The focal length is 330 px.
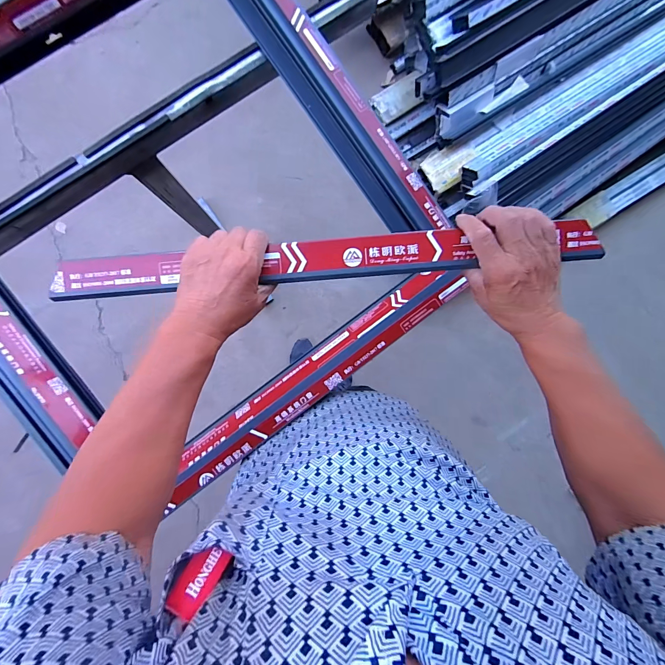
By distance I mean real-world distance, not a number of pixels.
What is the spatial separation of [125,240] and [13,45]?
97.5 centimetres

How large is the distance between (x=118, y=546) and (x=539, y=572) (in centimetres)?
30.7

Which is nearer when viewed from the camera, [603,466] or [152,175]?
[603,466]

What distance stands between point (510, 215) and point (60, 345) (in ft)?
5.33

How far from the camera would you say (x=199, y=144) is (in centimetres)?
113.7

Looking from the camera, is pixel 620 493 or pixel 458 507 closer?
pixel 458 507

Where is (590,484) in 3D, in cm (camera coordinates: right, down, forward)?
(26.8, 15.6, 35.4)

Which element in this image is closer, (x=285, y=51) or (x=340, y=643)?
(x=340, y=643)

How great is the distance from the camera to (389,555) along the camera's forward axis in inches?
8.80

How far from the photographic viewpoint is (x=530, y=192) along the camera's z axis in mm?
1223

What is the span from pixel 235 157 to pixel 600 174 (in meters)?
1.41

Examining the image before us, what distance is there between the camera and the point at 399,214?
54.0cm

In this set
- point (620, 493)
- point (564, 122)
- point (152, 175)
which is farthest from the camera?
point (564, 122)

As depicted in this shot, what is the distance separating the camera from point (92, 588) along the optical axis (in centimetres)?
24.2

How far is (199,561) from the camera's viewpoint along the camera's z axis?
232 millimetres

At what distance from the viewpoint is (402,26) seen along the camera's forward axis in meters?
1.23

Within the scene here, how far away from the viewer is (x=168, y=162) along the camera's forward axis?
1120 millimetres

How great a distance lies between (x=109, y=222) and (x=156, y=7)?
2.793ft

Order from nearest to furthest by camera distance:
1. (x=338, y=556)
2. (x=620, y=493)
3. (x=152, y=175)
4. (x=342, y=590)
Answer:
(x=342, y=590) < (x=338, y=556) < (x=620, y=493) < (x=152, y=175)

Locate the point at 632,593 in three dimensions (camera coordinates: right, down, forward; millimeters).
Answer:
(230, 198, 266)

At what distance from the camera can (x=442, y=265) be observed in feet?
1.28

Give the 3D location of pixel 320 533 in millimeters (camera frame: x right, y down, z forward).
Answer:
(-9, 143, 244)

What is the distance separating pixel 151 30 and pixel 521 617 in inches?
75.72
